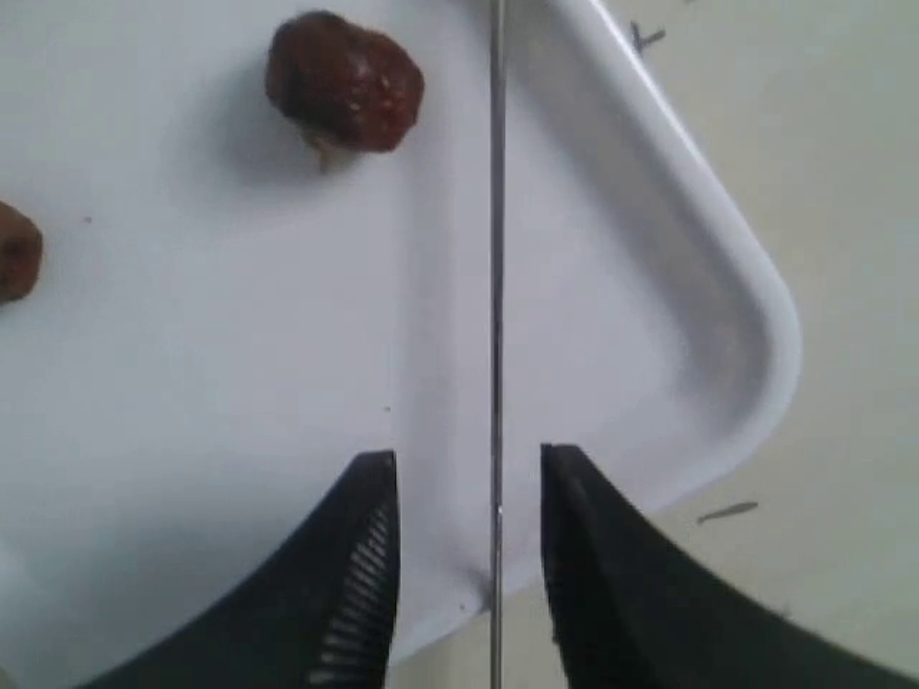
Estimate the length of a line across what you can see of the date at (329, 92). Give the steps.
True size ≈ 2.2 cm
Edges: (293, 122), (396, 41)
Size in pixels = √((396 − 293)² + (122 − 41)²) = 131 px
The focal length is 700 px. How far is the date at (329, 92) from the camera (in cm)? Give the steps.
Depth = focal length × true size ÷ size in pixels = 700 × 2.2 ÷ 131 = 11.8 cm
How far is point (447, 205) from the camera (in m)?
0.140
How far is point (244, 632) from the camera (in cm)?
6.8
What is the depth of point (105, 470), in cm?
15.9
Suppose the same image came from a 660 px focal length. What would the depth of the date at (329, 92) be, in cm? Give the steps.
Depth = focal length × true size ÷ size in pixels = 660 × 2.2 ÷ 131 = 11.1 cm
